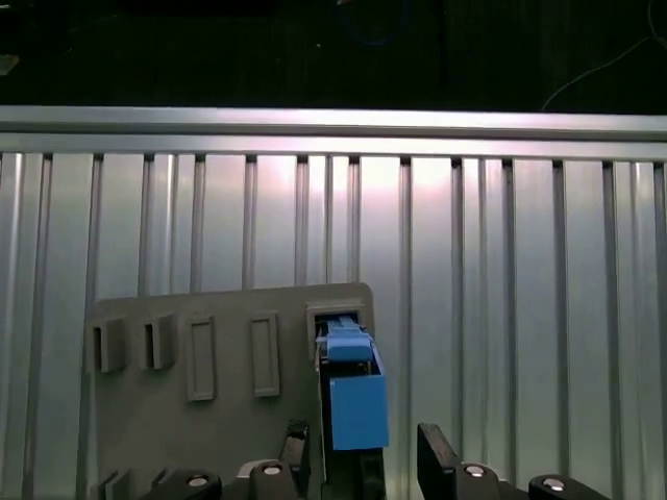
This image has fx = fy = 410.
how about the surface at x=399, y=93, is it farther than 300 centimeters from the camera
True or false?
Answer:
False
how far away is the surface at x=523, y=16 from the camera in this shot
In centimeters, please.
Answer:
117.3 centimeters
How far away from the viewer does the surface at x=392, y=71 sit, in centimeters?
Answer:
115.1 centimeters
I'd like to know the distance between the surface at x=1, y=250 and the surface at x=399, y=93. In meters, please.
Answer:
1.044 meters
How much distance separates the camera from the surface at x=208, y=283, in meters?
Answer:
0.309 meters
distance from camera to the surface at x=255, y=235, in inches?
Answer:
12.3 inches
